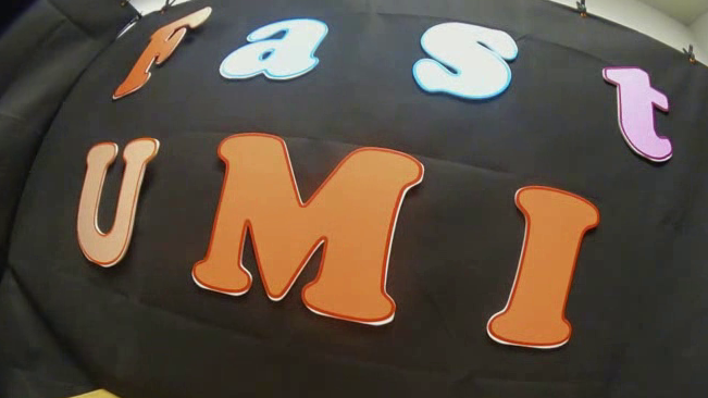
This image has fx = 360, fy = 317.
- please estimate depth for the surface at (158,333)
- 21.8 in.
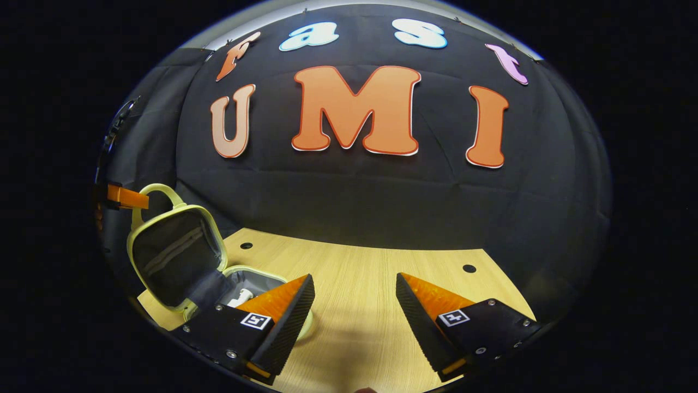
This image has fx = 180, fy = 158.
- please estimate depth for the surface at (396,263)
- 21.1 in.
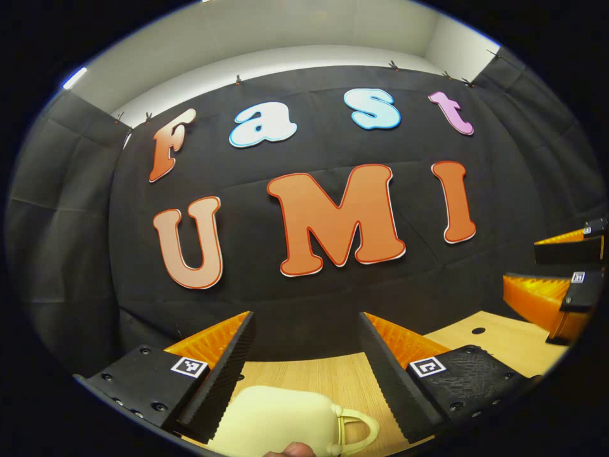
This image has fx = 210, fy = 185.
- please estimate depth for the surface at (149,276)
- 23.6 in.
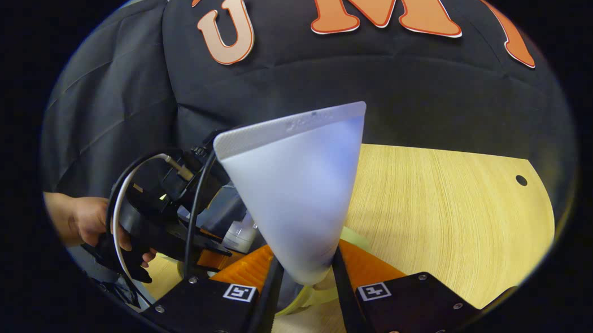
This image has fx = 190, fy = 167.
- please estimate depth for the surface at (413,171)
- 15.5 in.
